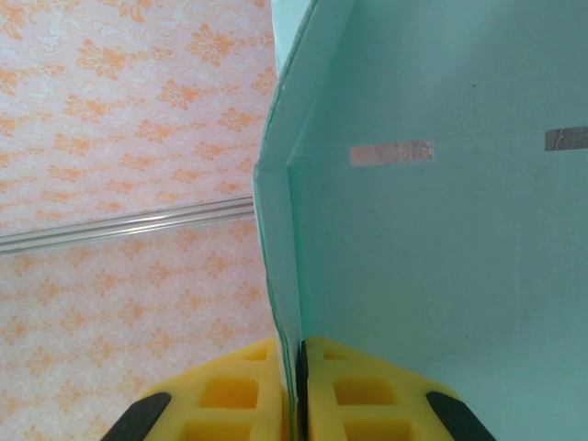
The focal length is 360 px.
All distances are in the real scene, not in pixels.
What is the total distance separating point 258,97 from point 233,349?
1.585 feet

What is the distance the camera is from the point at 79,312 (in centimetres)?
74.5

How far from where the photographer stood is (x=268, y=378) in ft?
0.224

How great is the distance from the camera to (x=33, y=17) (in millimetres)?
343

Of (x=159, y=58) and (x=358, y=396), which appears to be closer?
(x=358, y=396)

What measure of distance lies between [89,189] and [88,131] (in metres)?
0.185

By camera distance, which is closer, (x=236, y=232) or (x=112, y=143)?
(x=112, y=143)

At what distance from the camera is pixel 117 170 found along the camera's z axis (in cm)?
61.4

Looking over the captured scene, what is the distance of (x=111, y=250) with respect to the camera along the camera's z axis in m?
0.789

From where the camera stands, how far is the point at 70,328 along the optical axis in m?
0.734

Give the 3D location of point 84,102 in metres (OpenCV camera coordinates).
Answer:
(-0.273, -0.147, 0.455)

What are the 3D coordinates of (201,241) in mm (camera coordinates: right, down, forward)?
(-212, 52, 791)

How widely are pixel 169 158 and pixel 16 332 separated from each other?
51.3 cm

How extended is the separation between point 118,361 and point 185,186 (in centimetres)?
37.4

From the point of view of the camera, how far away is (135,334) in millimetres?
725

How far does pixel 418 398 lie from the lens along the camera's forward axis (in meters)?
0.061

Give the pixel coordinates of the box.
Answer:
[441, 258]

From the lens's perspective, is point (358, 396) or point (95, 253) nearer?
point (358, 396)
